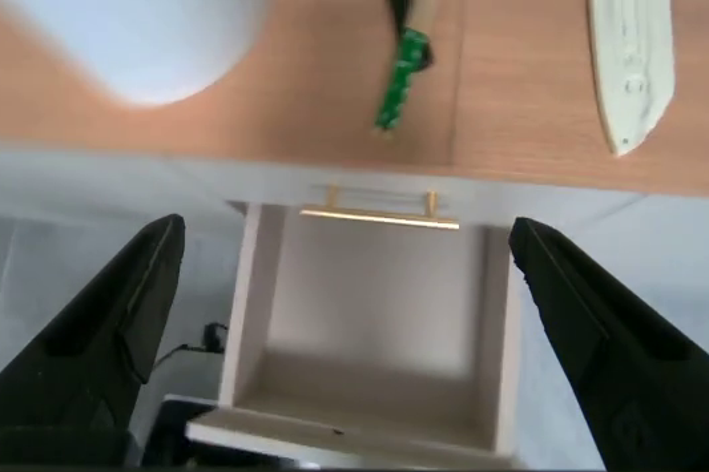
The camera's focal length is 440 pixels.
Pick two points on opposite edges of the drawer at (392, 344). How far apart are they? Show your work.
Physical span: about 34.8 cm
Edges: (230, 328), (517, 358)
Span in pixels = sqrt((517 - 230)^2 + (358 - 328)^2) = 289 px
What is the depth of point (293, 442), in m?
0.496
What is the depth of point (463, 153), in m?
0.292
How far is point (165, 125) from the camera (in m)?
0.319
